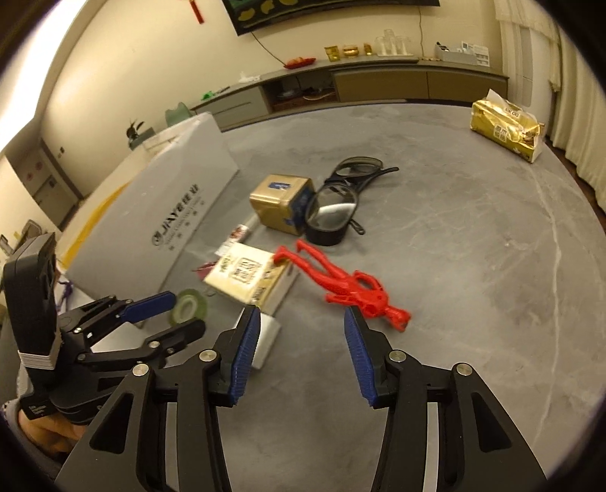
Input: Check whether the distance from the camera to pixel (210, 192) exceeds 20 cm.
Output: Yes.
Input: How far from the camera would you say pixel (333, 233) is (cm)?
Output: 21.4 cm.
Input: What depth would a depth sensor at the camera report for pixel (196, 118) (cm)?
Output: 30.6 cm.
Input: Pixel (144, 251) and pixel (308, 289): which is further from the camera?
Output: Pixel (144, 251).
Input: I'd like the distance from the camera to pixel (452, 416). Give it in cm.
Output: 4.8 cm.
Input: Measure pixel (210, 192) to pixel (452, 416), straight line. Give it in cm.
Output: 36.9 cm.
Input: Distance of pixel (265, 344) from the lens (cm)?
Output: 17.0 cm.
